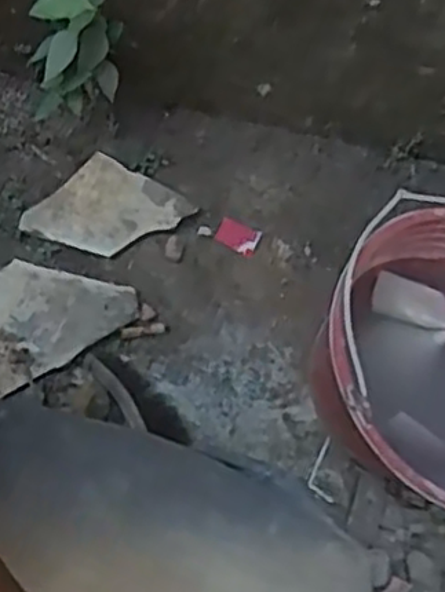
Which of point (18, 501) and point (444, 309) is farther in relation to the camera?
point (444, 309)

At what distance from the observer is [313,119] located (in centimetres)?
88.4

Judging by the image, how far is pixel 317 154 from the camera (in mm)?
914

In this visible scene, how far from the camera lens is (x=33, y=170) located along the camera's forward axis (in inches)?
33.59

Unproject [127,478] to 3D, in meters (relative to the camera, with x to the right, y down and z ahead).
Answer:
(-0.057, 0.106, 0.484)

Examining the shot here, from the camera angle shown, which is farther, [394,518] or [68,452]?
[394,518]

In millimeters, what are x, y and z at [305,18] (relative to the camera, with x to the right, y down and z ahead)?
(78, -264, 767)

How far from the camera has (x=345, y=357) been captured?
0.672m

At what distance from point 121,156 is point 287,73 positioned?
19.3 cm

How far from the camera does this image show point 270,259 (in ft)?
2.877

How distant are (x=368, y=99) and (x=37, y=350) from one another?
0.425 meters

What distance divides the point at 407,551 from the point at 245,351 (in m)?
0.226

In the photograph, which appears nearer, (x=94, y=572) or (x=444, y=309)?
(x=94, y=572)

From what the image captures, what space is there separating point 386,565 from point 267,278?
287 mm

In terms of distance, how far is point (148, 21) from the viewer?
77.6cm

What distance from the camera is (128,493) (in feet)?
1.576

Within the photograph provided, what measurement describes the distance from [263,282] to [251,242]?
0.150ft

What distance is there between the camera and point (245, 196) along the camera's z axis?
88.0 cm

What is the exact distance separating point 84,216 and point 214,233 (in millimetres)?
141

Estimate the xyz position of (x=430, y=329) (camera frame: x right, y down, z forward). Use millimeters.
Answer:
(183, 28, 770)

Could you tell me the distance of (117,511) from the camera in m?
0.473
